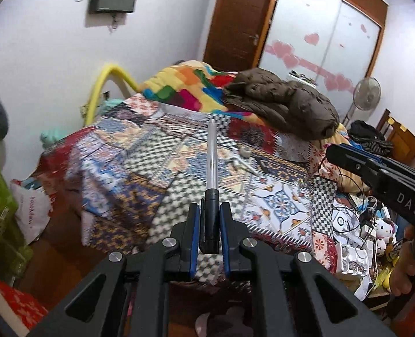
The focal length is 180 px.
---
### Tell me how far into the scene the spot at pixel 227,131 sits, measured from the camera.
About 71.2 cm.

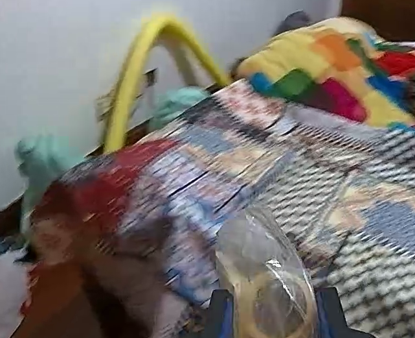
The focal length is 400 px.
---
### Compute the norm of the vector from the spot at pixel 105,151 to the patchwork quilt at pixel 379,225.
Roughly 106.4 cm.

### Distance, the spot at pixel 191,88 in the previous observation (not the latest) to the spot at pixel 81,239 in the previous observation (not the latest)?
Estimated: 93.5 cm.

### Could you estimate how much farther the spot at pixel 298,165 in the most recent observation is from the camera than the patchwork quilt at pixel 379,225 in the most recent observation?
Approximately 12.8 cm.

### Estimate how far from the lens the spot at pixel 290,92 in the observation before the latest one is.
Estimated at 60.1 cm.

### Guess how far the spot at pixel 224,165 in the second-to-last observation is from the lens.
52.4 cm or so.

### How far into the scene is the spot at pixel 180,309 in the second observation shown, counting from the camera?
The depth is 50.1 cm.

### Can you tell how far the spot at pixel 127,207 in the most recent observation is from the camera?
The camera is 57.4 cm from the spot at pixel 127,207 in the most recent observation.

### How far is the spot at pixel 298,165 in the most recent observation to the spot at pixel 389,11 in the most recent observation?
My estimate is 261.6 cm.

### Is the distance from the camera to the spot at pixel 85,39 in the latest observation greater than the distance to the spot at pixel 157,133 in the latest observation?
Yes.

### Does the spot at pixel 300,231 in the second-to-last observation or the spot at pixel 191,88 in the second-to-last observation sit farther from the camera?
The spot at pixel 191,88 in the second-to-last observation is further.

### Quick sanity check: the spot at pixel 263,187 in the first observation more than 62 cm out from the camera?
No.

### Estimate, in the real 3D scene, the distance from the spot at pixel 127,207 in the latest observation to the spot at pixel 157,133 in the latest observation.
About 28.9 cm.

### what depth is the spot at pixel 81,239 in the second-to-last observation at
Around 65.5 cm.

